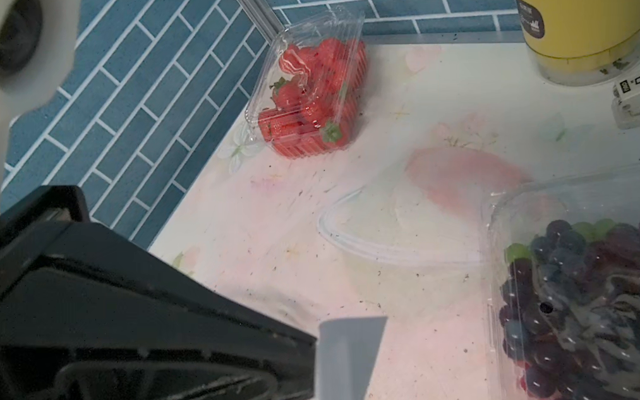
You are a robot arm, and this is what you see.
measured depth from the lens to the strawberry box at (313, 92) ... 55 centimetres
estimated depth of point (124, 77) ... 67 centimetres
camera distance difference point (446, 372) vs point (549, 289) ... 8 centimetres
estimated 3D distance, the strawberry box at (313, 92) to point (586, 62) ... 29 centimetres
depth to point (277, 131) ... 56 centimetres
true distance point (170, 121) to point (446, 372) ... 59 centimetres
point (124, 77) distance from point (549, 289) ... 65 centimetres
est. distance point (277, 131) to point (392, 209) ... 18 centimetres
